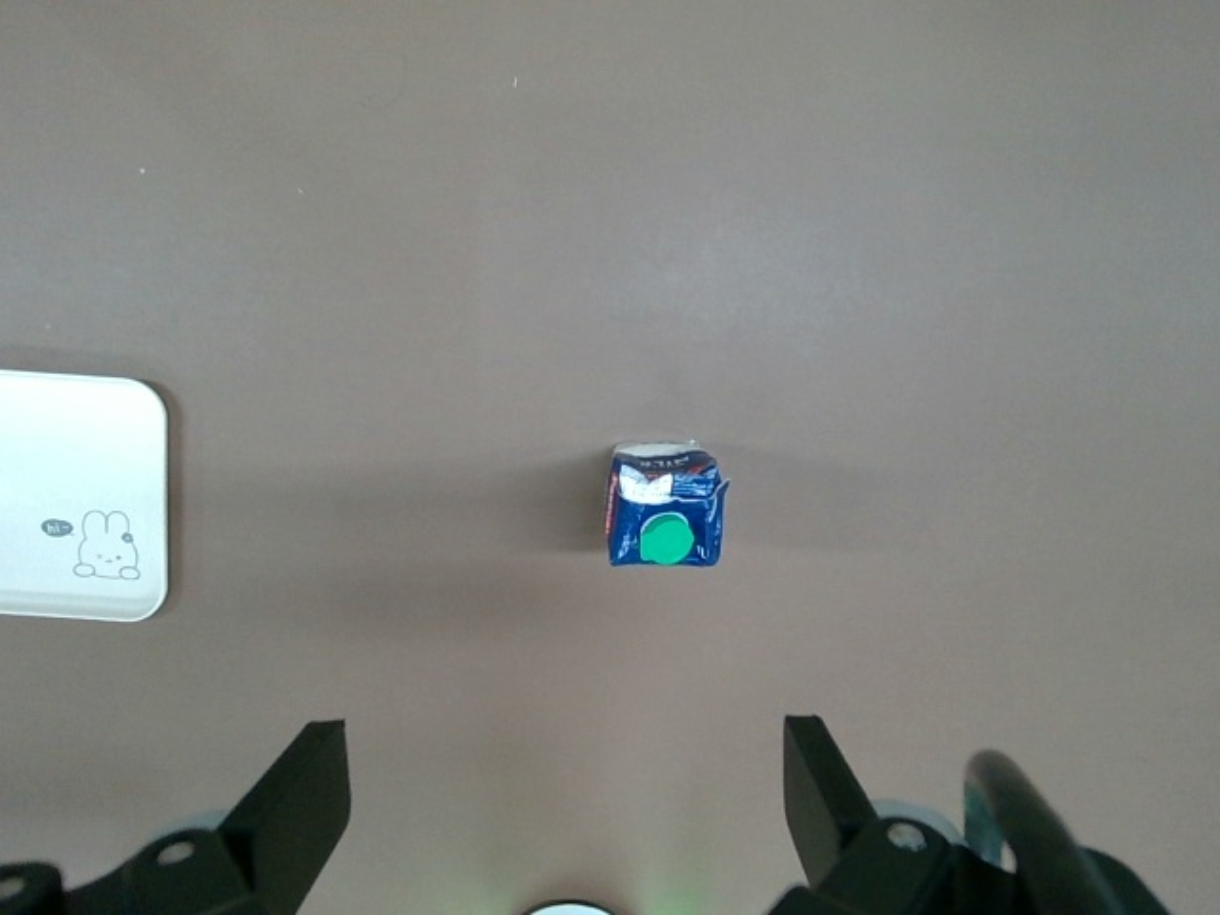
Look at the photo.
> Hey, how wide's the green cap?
1.3 inches.
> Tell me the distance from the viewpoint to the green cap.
18.0 inches.
